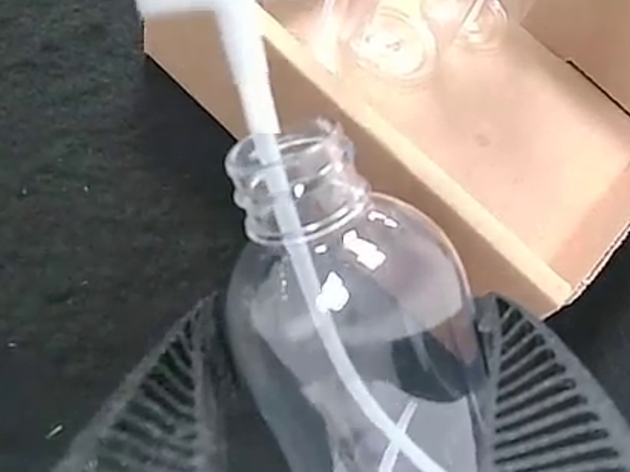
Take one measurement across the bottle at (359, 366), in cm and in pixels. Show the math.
True size ≈ 3.9 cm
Edges: (252, 391), (476, 339)
Size in the image = √((476 − 252)² + (391 − 339)²) = 230 px
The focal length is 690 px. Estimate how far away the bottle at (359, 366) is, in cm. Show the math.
Depth = focal length × true size ÷ size in the image = 690 × 3.9 ÷ 230 = 11.7 cm
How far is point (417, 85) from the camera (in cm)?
26.6
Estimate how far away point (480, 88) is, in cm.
27.6
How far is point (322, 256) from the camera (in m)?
0.109
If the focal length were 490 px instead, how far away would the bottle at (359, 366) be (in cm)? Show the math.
Depth = focal length × true size ÷ size in the image = 490 × 3.9 ÷ 230 = 8.3 cm
